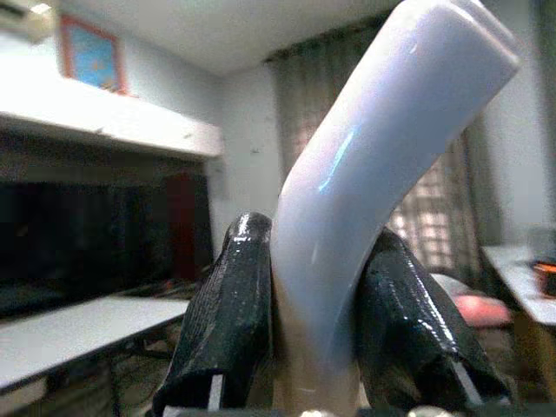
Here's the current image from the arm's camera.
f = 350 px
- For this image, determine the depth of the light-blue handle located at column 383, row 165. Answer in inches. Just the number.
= 2.5
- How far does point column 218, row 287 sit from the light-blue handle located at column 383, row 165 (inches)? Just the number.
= 1.4
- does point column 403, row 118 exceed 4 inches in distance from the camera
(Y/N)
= N.
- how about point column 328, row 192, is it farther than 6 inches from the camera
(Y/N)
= N.
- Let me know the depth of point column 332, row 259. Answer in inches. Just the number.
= 2.6
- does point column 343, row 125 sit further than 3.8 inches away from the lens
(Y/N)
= N.
